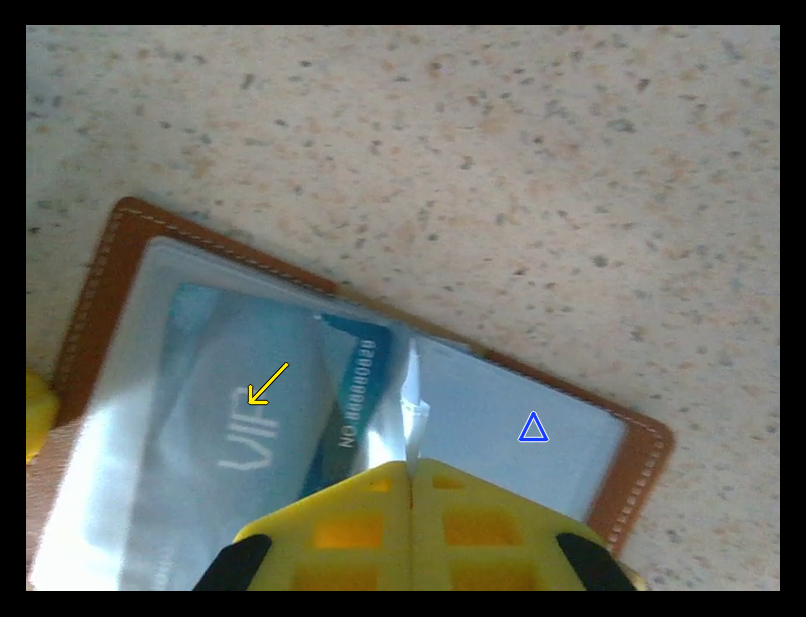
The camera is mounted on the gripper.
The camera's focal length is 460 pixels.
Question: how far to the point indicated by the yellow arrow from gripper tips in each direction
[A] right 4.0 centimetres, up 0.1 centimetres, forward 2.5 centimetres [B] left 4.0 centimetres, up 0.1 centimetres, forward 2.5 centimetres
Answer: B

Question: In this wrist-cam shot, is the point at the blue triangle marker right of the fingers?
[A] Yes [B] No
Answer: A

